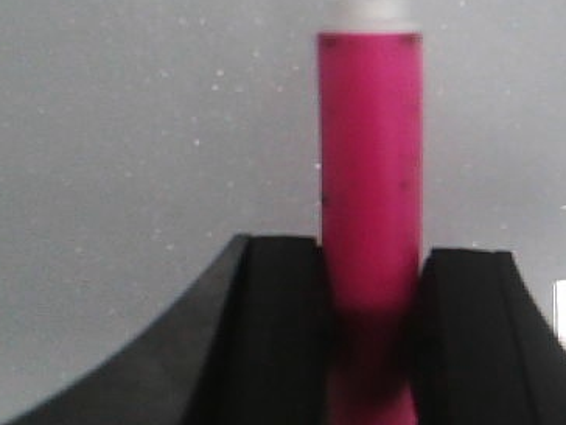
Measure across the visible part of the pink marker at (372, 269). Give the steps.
True span ≈ 1.3 cm
Opposite edges: (328, 269), (417, 269)
Span in pixels = 417 - 328 = 89 px
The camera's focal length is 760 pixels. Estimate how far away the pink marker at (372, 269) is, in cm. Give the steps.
Depth = focal length × true span / span in pixels = 760 × 1.3 / 89 = 11.1 cm
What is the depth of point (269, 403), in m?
0.081
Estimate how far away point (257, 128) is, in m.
0.122
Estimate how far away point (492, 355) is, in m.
0.089
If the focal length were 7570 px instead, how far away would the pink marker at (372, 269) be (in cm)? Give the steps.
Depth = focal length × true span / span in pixels = 7570 × 1.3 / 89 = 110.6 cm
